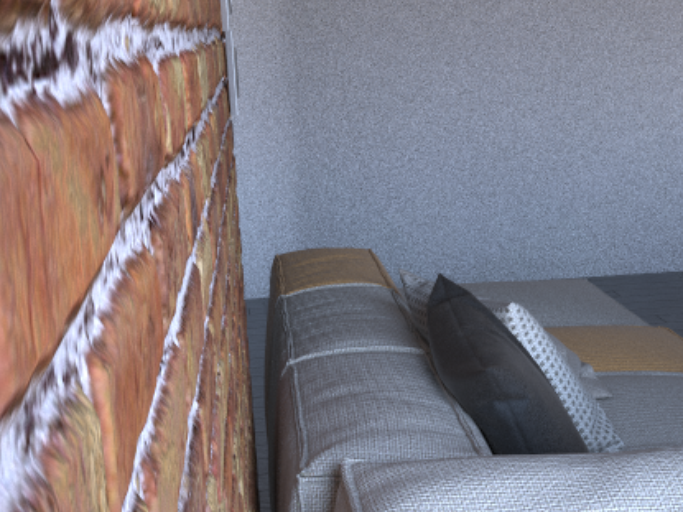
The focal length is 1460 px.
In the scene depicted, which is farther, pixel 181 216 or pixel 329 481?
pixel 329 481

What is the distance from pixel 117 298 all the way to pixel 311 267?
310 centimetres

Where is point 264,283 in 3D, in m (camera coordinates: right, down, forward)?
(-0.36, 0.13, 6.83)

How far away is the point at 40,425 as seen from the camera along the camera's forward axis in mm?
292

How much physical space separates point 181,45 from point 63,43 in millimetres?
647

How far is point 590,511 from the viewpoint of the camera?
65.1 inches

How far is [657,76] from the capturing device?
6.79 metres

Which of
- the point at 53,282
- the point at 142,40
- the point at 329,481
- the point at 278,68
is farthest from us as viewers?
the point at 278,68

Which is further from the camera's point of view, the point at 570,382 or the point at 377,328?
the point at 377,328

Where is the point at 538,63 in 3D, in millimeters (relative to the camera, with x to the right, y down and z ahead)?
(912, -886, 6752)

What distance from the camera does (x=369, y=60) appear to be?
6.71 m

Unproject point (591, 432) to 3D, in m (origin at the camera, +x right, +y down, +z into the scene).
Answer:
(0.45, 0.32, 2.59)

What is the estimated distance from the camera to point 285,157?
22.1ft

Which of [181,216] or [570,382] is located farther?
[570,382]

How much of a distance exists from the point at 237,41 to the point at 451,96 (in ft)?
3.28

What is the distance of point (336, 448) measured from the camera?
1.95m

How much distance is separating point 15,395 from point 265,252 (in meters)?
6.56

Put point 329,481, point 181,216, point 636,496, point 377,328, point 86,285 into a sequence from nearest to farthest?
point 86,285, point 181,216, point 636,496, point 329,481, point 377,328

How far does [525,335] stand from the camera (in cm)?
251

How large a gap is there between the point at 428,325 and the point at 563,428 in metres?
0.35

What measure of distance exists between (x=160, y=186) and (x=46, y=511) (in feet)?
1.43

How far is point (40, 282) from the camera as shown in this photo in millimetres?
276

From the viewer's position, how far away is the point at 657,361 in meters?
3.42
